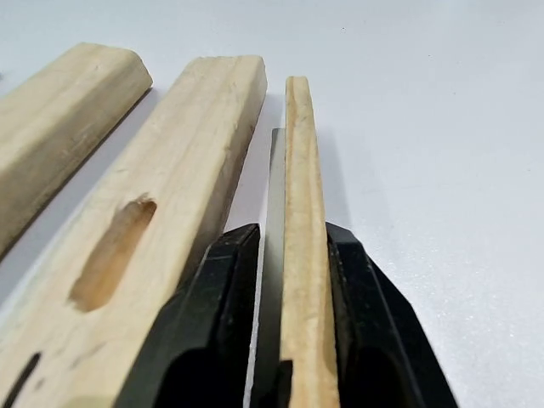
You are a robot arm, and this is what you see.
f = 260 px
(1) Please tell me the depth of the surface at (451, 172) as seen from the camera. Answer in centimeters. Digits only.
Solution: 11.7
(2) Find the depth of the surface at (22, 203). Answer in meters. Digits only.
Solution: 0.097
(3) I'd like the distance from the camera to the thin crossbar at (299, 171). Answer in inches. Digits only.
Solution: 3.5
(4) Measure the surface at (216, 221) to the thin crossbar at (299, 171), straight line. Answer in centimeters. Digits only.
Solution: 3.5
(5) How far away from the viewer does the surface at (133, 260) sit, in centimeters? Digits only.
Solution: 7.2
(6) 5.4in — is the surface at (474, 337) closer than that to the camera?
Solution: yes
